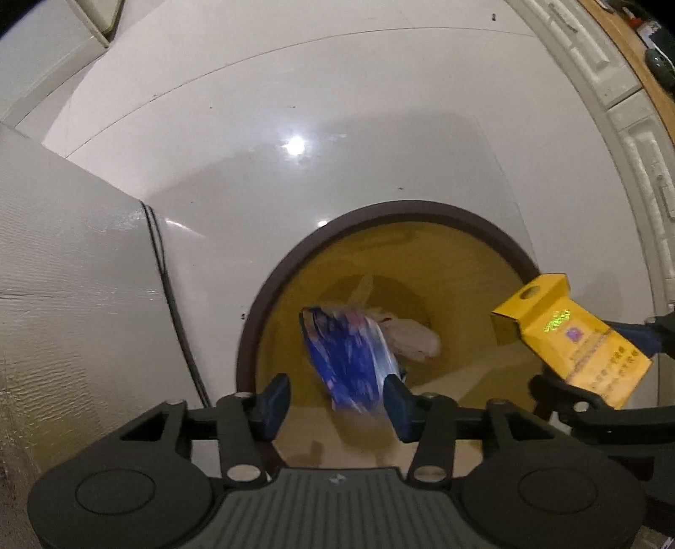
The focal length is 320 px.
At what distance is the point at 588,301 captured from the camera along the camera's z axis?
498 mm

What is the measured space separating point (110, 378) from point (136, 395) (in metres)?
0.043

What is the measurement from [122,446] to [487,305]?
313mm

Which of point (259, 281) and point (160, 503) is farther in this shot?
point (259, 281)

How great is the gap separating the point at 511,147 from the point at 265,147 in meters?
0.455

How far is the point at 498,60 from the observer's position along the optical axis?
18.83 inches

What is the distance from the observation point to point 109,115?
436 millimetres

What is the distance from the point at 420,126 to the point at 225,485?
0.571 meters

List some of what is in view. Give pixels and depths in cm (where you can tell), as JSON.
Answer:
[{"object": "bin", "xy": [270, 291], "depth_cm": 19.5}, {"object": "blurred blue wrapper", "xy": [350, 359]}]

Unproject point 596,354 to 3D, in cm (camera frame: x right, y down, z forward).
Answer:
(13.5, 2.4, 12.2)

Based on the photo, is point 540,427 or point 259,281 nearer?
point 540,427

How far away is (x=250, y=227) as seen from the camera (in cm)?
46.0

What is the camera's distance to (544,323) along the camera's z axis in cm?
15.3

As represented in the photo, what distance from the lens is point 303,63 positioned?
18.01 inches

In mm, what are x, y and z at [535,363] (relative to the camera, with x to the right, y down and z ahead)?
(174, 47, 235)

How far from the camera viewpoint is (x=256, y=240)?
1.512 feet

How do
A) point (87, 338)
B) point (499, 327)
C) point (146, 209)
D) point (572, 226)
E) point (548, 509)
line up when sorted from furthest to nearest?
point (572, 226) > point (146, 209) > point (87, 338) > point (499, 327) > point (548, 509)

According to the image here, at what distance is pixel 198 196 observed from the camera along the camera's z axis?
45.4cm
